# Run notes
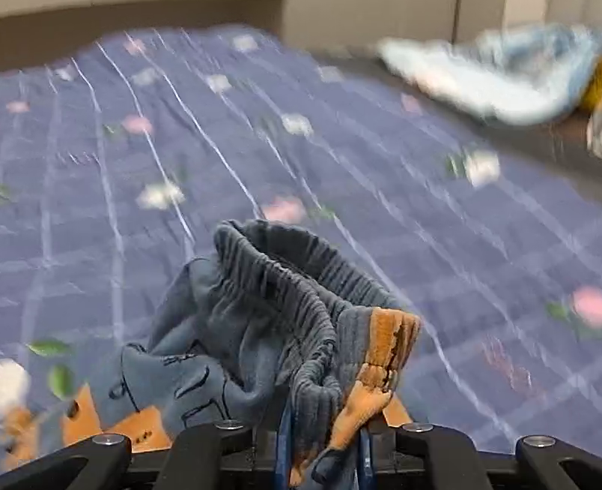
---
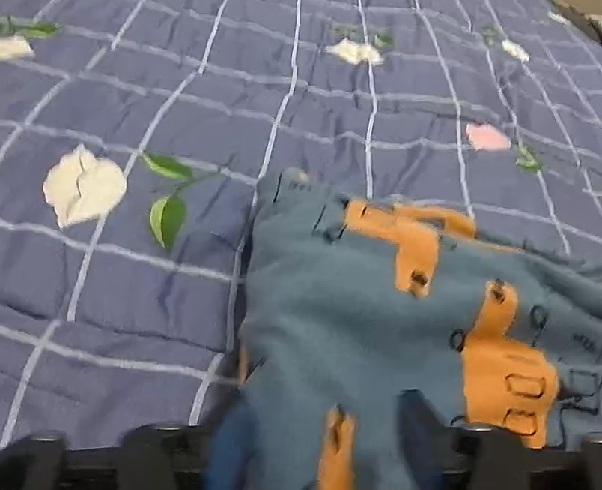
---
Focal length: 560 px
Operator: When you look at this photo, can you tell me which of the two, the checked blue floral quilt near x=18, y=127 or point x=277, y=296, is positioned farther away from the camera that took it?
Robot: I think the checked blue floral quilt near x=18, y=127.
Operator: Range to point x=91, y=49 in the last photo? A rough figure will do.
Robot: Close to 13 inches.
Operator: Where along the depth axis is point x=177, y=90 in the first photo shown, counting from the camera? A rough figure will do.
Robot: I'd say 34 inches.
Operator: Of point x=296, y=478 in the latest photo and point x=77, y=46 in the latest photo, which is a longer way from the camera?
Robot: That's point x=77, y=46 in the latest photo.
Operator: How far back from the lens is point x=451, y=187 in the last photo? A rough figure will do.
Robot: Looks like 13 inches.
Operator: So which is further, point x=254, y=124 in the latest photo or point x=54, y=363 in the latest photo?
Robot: Point x=254, y=124 in the latest photo, I'd say.
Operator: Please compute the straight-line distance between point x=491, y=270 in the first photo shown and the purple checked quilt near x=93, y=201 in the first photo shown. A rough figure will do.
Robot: 15 inches
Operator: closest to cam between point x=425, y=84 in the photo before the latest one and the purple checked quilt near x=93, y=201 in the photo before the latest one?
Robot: I'd say the purple checked quilt near x=93, y=201 in the photo before the latest one.
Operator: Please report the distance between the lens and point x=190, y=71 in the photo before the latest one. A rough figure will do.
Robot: The camera is 38 inches from point x=190, y=71 in the photo before the latest one.
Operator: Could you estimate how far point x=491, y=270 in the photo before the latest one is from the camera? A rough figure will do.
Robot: I'd estimate 16 inches.
